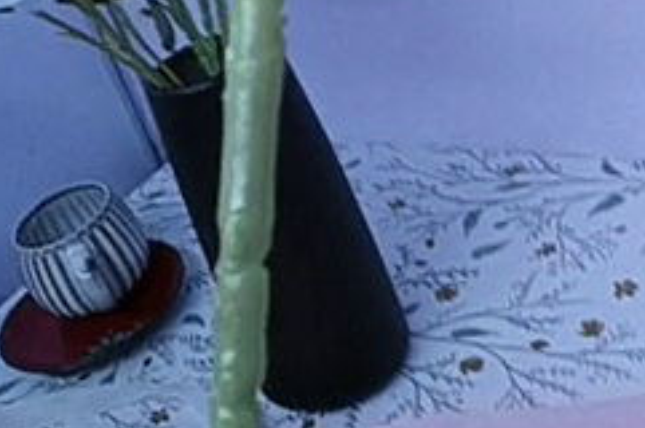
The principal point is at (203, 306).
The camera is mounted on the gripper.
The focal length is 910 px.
(1) What is the position of the black vase expressed in the camera frame? Axes: x right, y down, z forward. Answer in centimeters.
Solution: (7.4, 0.9, 49.4)
(2) Hey, could you tell me where the mug sits relative to the gripper camera? Give me x, y, z in centimeters, with the axes defined as x right, y down, z forward.
Solution: (-8.7, -4.6, 65.0)
